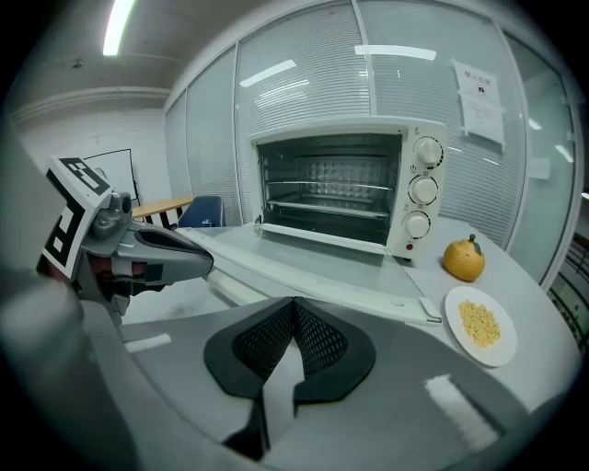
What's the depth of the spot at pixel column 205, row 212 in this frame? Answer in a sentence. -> That's 0.804 metres.
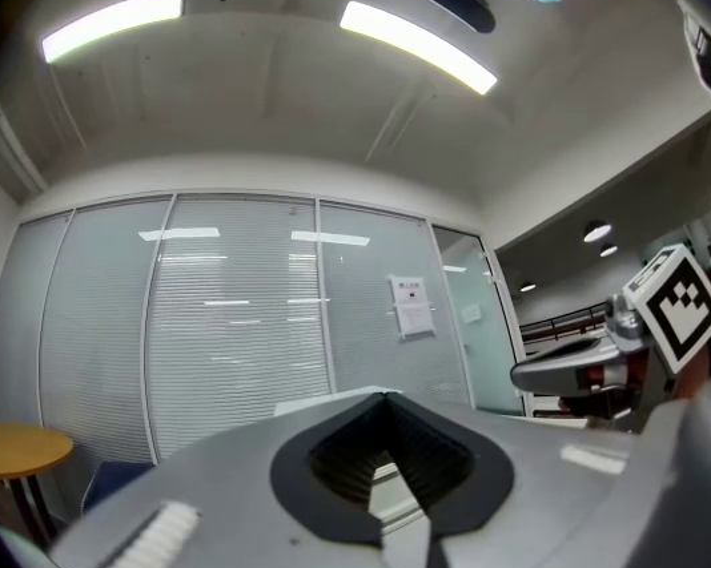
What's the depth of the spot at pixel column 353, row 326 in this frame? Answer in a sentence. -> That's 1.248 metres.
